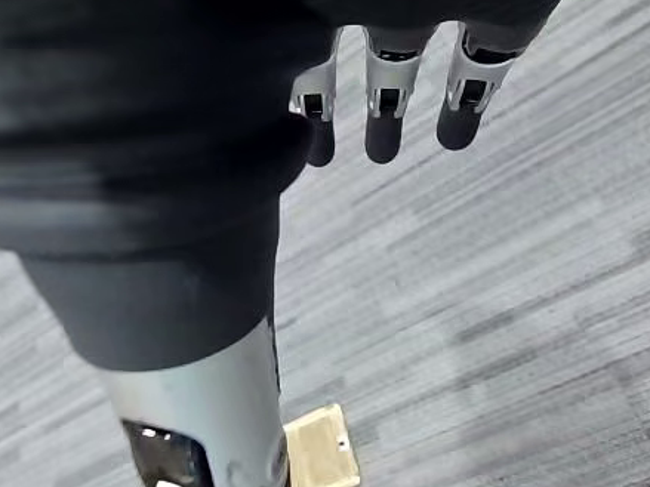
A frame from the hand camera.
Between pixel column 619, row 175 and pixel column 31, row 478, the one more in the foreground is pixel column 619, row 175.
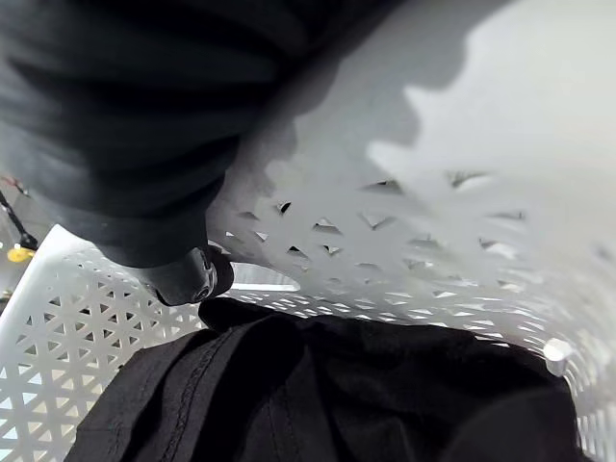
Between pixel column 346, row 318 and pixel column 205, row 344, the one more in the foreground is pixel column 205, row 344.
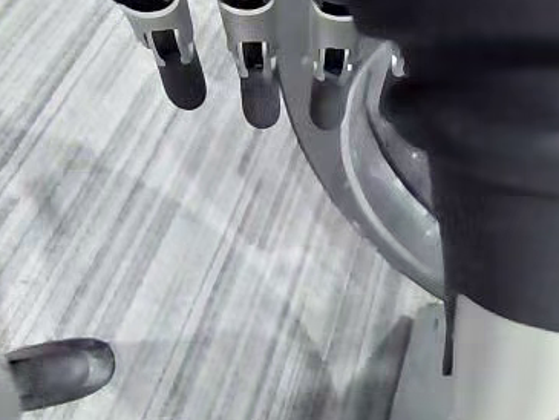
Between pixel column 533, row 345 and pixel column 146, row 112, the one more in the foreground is pixel column 533, row 345.
